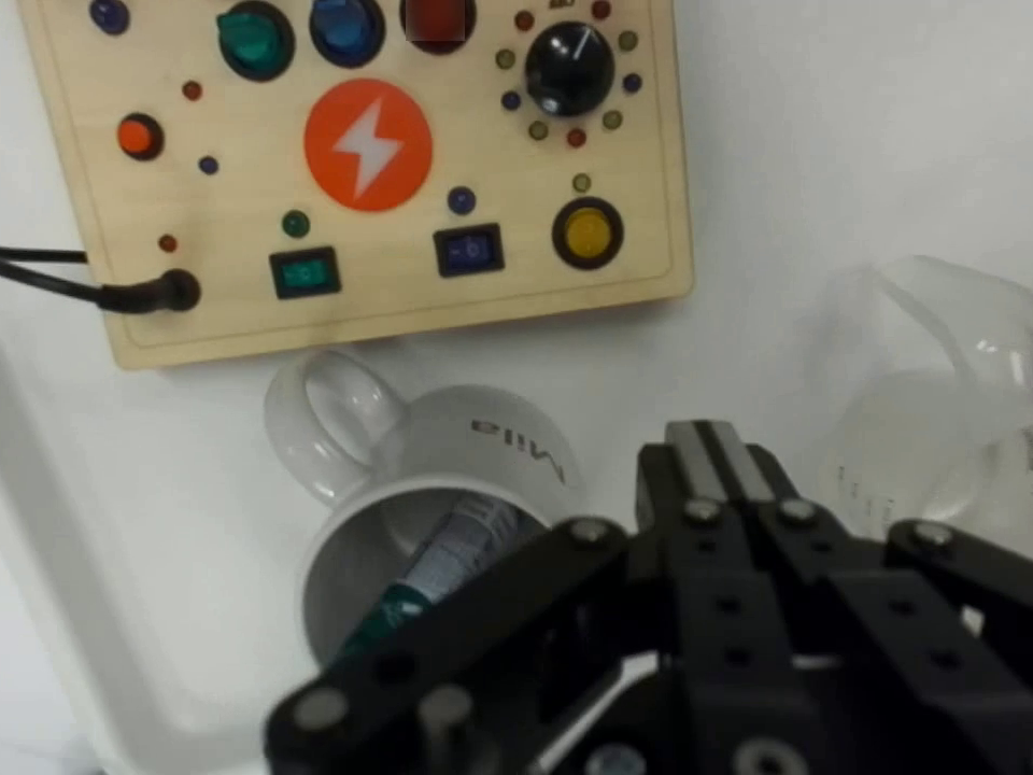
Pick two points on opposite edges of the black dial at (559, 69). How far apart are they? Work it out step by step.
Actual size ≈ 2.7 cm
Edge pixels: (524, 69), (614, 69)
Size in pixels = 614 − 524 = 90 px
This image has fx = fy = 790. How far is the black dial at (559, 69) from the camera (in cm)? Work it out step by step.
Depth = focal length × actual size ÷ size in pixels = 790 × 2.7 ÷ 90 = 23.7 cm
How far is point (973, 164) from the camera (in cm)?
27.4
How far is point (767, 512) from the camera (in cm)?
12.9
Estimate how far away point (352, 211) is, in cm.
25.3
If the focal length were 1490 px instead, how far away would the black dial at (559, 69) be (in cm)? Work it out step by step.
Depth = focal length × actual size ÷ size in pixels = 1490 × 2.7 ÷ 90 = 44.7 cm
